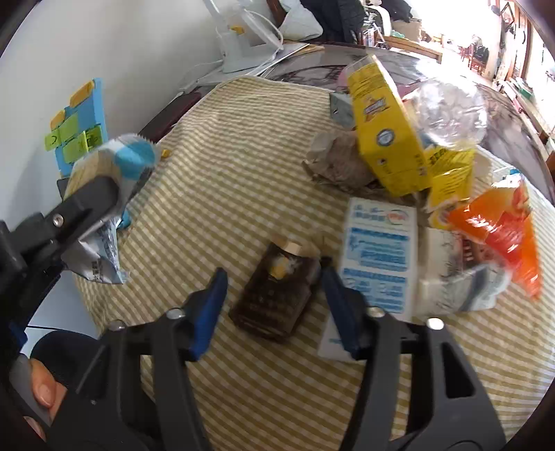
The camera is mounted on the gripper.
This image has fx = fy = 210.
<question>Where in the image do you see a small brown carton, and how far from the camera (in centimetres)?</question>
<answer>[274, 295], 14.4 centimeters</answer>
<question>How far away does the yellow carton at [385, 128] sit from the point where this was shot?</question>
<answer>~10.7 centimeters.</answer>
